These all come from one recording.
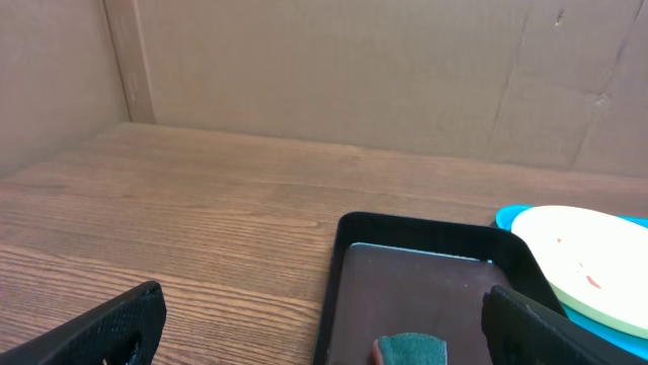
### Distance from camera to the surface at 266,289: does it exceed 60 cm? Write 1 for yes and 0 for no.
0

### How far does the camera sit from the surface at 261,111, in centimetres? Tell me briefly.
That's 62.6 cm.

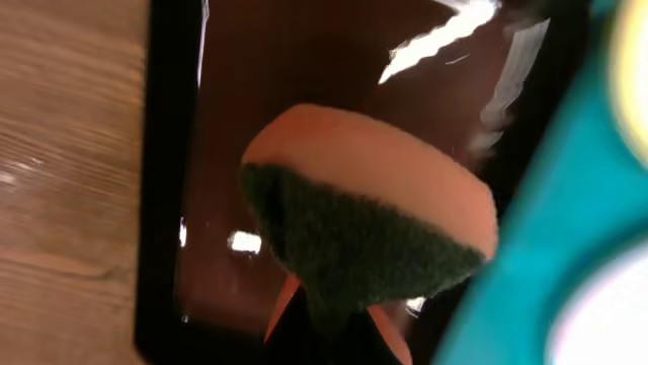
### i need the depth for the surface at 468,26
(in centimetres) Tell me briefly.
Maybe 16.7 cm.

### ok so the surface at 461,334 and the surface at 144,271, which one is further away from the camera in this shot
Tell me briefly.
It would be the surface at 461,334.

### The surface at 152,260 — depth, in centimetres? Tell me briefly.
Depth: 19.7 cm.

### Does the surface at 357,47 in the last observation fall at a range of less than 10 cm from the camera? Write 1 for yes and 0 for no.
0

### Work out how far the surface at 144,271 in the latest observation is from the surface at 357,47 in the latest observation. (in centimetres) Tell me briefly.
Straight line: 17.4 cm.

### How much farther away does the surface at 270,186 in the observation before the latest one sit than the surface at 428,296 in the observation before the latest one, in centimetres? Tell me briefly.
The surface at 270,186 in the observation before the latest one sits 17.0 cm further back.

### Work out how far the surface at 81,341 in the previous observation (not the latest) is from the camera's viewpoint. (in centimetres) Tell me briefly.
Around 6.4 cm.

